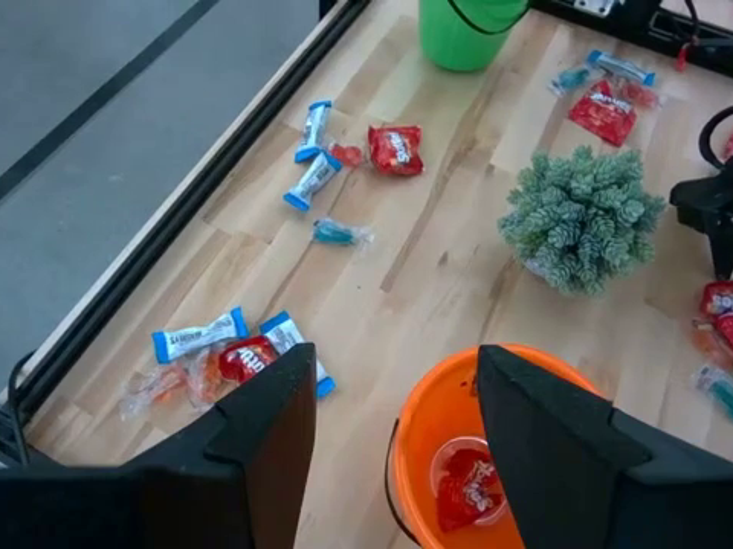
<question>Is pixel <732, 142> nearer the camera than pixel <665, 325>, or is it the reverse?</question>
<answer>Pixel <665, 325></answer>
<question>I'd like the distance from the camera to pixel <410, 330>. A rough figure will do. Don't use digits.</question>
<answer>Fifty-two centimetres</answer>
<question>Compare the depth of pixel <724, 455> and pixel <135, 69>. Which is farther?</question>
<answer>Pixel <135, 69></answer>
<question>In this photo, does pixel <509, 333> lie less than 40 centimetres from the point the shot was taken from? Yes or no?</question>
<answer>No</answer>
